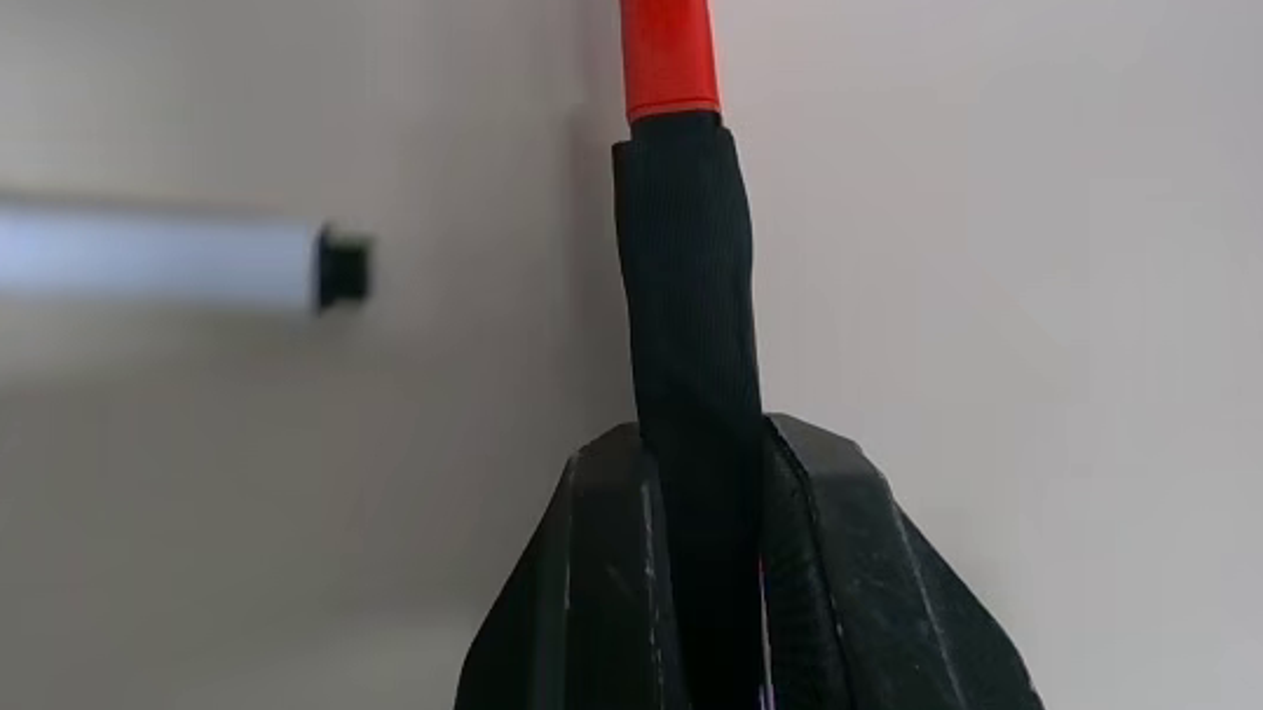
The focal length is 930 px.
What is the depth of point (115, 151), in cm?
9.8
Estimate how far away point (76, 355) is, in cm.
9.5
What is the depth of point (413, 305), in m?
0.099
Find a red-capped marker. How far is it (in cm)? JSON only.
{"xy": [678, 202], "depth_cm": 9.6}
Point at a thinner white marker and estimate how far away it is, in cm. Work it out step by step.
Location: (108, 244)
Edge pixels: (118, 298), (123, 205)
Size in the image = √((123 - 118)² + (298 - 205)²) = 93 px
Physical size ≈ 1.0 cm
Depth = focal length × physical size / size in the image = 930 × 1.0 / 93 = 10.0 cm
